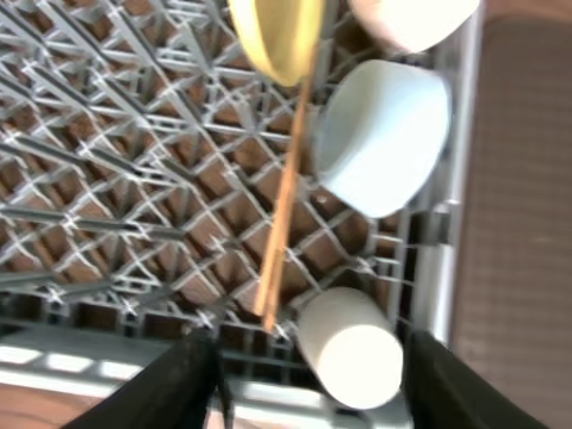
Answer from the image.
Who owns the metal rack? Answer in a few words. Can't tell from the photo.
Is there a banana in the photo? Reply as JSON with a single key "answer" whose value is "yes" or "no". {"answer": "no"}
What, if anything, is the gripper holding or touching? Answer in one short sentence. The gripper doesn't appear to be holding anything.
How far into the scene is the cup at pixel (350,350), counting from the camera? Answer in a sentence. The depth is 10.2 in.
